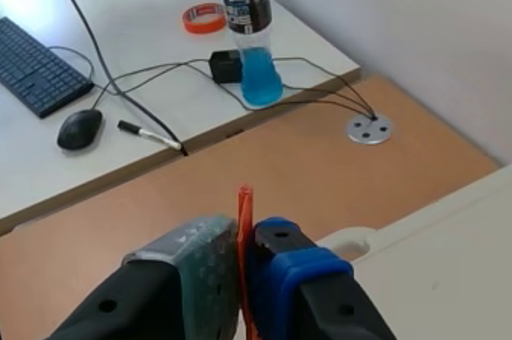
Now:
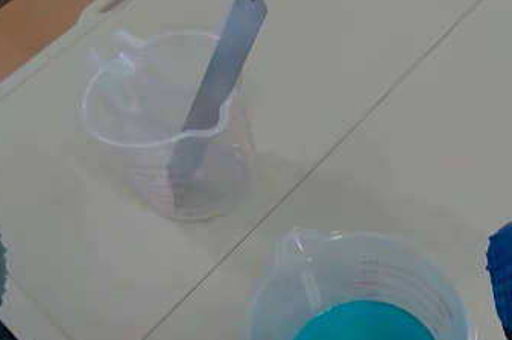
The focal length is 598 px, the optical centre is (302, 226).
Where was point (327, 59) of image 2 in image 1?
out of view
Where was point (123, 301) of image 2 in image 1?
out of view
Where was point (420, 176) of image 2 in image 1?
out of view
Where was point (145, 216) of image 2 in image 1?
out of view
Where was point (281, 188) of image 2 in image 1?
out of view
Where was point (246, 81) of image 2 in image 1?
out of view
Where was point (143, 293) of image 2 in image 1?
out of view
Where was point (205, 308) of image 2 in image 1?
out of view
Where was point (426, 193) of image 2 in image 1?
out of view
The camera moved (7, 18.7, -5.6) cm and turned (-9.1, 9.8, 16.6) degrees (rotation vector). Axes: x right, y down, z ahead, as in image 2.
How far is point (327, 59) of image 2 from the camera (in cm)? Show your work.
Same point in image 1: out of view, so can't triangulate
Depth ≈ 44.1 cm
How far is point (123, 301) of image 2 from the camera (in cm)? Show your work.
Same point in image 1: out of view, so can't triangulate
Depth ≈ 36.1 cm
